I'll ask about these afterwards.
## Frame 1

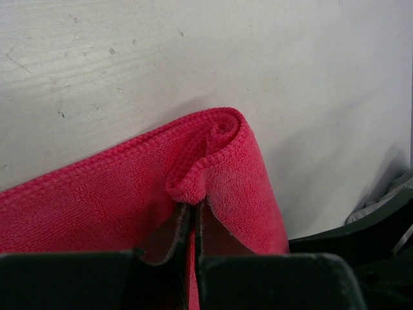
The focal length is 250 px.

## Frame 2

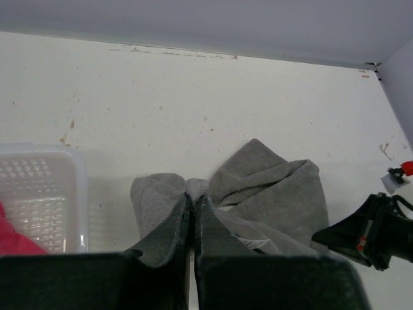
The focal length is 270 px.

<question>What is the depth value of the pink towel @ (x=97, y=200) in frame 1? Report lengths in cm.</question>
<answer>Around 12.9 centimeters.</answer>
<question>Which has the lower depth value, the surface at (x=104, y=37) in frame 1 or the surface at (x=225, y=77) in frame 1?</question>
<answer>The surface at (x=104, y=37) in frame 1.</answer>
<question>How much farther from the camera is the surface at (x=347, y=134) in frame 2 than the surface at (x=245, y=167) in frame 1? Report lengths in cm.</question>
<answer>48.7 centimeters.</answer>
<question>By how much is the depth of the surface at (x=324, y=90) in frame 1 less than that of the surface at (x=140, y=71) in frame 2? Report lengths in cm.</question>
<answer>29.3 centimeters.</answer>
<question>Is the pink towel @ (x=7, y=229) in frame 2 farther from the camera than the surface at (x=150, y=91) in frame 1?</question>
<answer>Yes.</answer>
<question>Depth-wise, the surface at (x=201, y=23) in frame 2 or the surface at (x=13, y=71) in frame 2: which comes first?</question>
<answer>The surface at (x=13, y=71) in frame 2.</answer>
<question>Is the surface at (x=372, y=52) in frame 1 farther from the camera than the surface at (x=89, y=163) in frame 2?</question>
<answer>No.</answer>
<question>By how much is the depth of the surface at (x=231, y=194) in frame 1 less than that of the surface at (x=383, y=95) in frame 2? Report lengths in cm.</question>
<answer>58.8 centimeters.</answer>
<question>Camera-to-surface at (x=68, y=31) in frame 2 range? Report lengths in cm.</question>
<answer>Around 54.7 centimeters.</answer>
